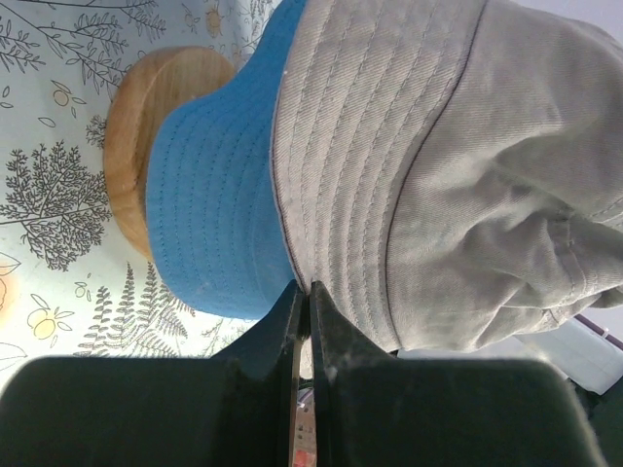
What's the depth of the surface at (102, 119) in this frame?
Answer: Approx. 20.4 centimeters
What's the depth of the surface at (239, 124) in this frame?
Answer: Approx. 17.1 centimeters
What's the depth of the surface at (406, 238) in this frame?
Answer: Approx. 16.3 centimeters
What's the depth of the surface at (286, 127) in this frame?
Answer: Approx. 13.1 centimeters
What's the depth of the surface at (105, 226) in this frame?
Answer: Approx. 21.6 centimeters
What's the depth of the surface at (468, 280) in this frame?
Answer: Approx. 17.6 centimeters
